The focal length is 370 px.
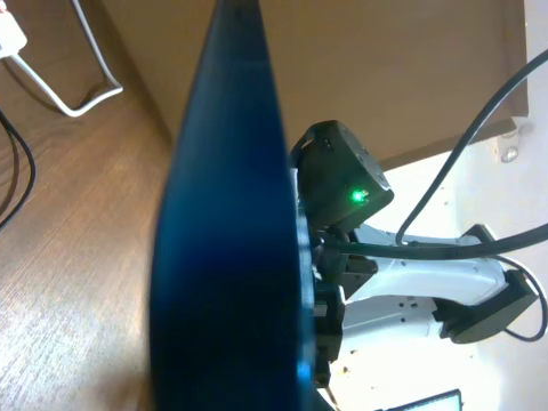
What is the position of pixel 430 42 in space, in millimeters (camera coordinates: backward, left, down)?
(-814, -333, -347)

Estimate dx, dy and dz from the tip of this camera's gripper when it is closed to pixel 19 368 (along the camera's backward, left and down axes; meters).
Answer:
(-0.190, 0.199, 0.099)

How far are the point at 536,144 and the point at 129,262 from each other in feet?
10.27

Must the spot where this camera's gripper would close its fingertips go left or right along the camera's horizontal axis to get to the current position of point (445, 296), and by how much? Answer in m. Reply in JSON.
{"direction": "right", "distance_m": 0.186}

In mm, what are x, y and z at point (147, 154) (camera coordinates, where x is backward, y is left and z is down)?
(-693, 242, -97)

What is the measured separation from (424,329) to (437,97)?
60.7cm

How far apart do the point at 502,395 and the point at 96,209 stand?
442.9 cm

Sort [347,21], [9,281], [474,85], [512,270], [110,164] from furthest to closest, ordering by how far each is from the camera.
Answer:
1. [474,85]
2. [347,21]
3. [110,164]
4. [512,270]
5. [9,281]

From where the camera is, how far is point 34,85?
1.393 ft

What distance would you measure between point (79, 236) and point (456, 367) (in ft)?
12.97

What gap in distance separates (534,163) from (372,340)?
302.9 centimetres

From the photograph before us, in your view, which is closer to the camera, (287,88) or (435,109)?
(287,88)

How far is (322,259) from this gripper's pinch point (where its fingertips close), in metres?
0.20

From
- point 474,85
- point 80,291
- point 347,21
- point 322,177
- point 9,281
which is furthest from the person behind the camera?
point 474,85

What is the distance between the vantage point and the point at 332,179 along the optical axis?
0.810 ft

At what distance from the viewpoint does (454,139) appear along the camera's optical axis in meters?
0.92

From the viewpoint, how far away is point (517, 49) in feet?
2.74

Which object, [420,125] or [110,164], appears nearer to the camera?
[110,164]

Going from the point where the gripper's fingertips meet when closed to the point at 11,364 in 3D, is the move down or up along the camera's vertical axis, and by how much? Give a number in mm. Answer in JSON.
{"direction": "down", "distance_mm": 94}

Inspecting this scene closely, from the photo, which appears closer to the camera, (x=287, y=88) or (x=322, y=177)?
(x=322, y=177)

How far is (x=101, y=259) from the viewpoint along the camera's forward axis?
0.44 m

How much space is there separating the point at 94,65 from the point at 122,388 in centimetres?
66.1

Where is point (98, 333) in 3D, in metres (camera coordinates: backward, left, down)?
(-0.390, 0.192, 0.141)

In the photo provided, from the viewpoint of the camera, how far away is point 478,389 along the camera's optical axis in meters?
3.67

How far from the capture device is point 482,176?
2.93 meters

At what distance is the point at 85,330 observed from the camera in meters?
0.37

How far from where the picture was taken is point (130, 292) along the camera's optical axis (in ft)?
1.57
